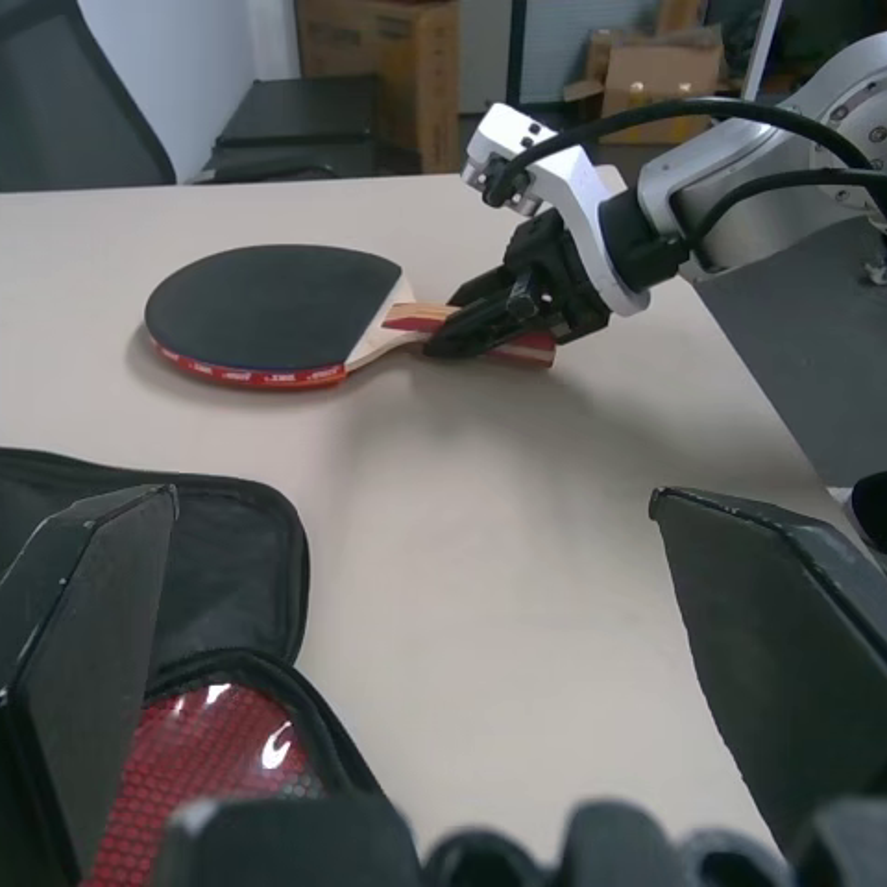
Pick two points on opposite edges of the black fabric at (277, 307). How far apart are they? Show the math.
Actual size: about 16.4 cm
Endpoints: (146, 307), (379, 307)
Size in the image = 379 - 146 = 233 px
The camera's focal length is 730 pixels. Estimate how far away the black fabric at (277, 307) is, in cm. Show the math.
Depth = focal length * actual size / size in the image = 730 * 16.4 / 233 = 51.4 cm
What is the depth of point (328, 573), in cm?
31.1
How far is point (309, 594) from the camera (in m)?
0.30
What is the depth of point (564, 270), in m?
0.36
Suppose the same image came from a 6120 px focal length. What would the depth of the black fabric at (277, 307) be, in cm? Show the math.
Depth = focal length * actual size / size in the image = 6120 * 16.4 / 233 = 430.8 cm
